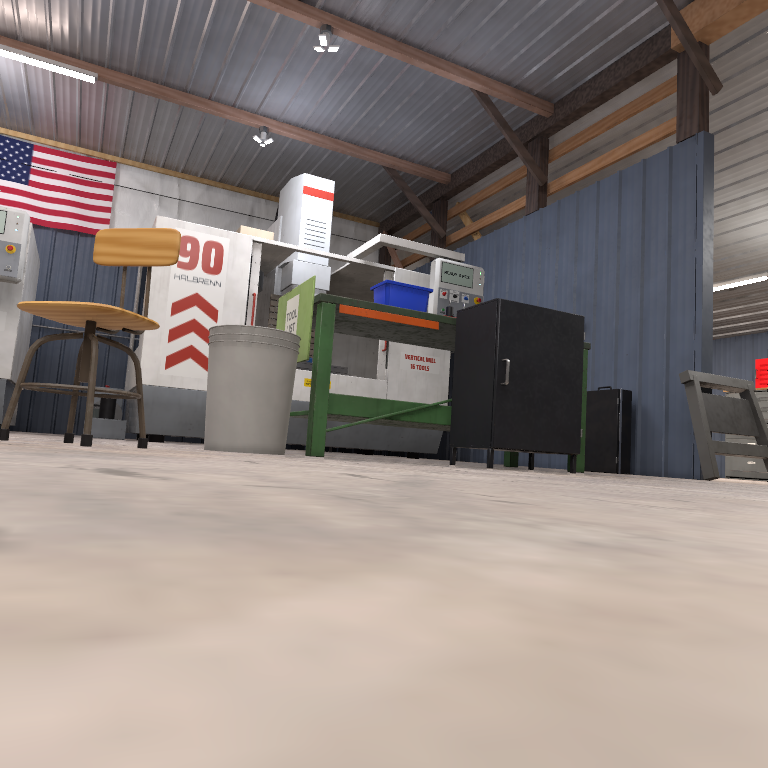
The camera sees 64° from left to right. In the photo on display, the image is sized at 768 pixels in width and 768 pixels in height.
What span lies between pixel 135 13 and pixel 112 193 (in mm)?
2761

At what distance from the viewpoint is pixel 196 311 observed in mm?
4780

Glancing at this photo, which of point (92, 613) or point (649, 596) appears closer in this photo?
point (92, 613)

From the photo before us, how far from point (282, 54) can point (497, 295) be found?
2.910 meters

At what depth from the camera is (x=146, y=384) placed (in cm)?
457.9

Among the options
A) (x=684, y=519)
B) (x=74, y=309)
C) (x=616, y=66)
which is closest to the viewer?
(x=684, y=519)

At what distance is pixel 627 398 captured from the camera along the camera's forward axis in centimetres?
438.0

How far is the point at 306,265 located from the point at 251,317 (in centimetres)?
94.6

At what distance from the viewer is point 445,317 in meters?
3.157

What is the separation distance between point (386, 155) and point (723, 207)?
350.4 cm

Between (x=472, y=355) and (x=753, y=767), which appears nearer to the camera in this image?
(x=753, y=767)

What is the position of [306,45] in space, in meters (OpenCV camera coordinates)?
(-0.638, -2.785, 5.043)

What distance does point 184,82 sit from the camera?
568.4 centimetres

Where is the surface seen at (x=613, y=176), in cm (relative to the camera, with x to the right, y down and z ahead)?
(183.6, -166.0, 490.4)

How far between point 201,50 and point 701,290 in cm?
439.5

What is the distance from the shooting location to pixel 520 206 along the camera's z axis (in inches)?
240.85

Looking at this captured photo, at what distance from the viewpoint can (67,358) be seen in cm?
691.6

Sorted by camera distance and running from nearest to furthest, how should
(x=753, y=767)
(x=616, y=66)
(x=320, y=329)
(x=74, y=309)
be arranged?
(x=753, y=767) → (x=74, y=309) → (x=320, y=329) → (x=616, y=66)

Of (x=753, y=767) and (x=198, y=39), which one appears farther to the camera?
(x=198, y=39)

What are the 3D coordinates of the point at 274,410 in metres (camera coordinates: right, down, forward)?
(-0.465, 0.113, 2.605)

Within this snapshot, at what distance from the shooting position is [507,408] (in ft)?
9.219

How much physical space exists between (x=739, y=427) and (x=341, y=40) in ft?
13.621

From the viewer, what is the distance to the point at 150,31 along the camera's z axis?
5000mm
